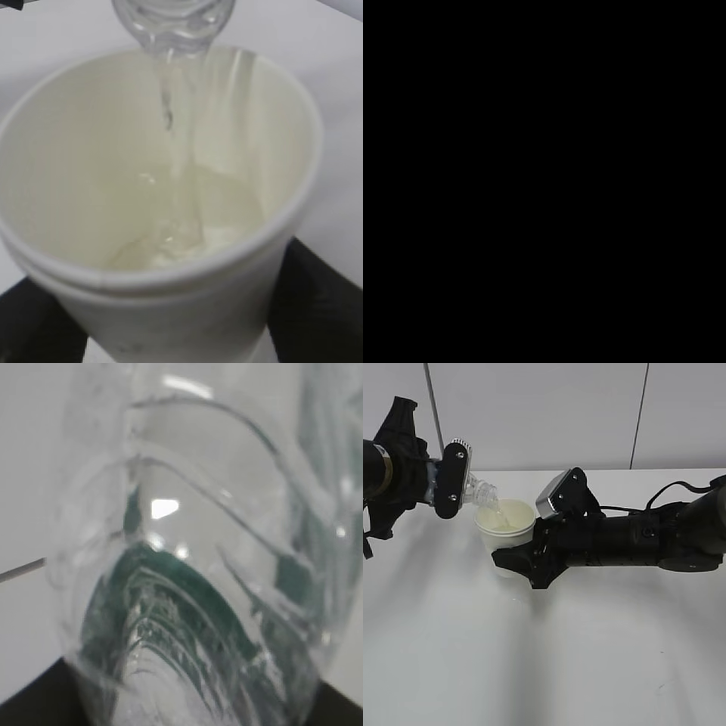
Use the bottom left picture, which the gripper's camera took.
distance from camera to pixel <26, 564> - 34.5 cm
distance from camera to pixel <18, 476> - 33.0 cm
distance from camera to pixel <41, 624> - 36.2 cm
